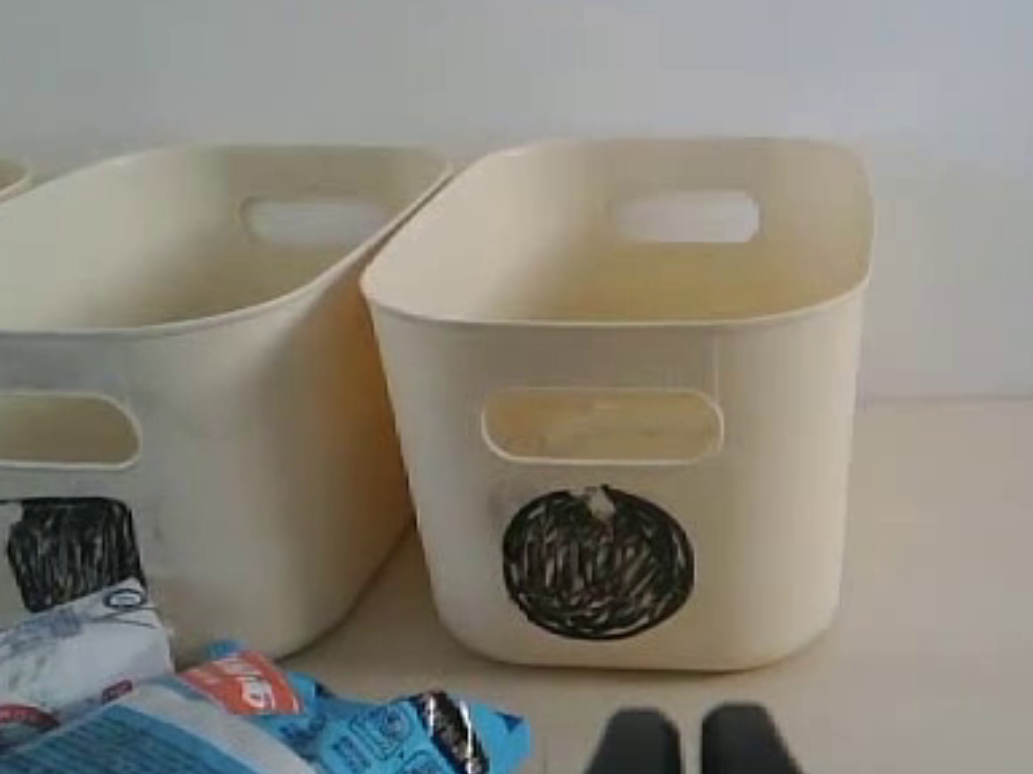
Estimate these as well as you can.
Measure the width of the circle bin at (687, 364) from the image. approximately 6.2 in
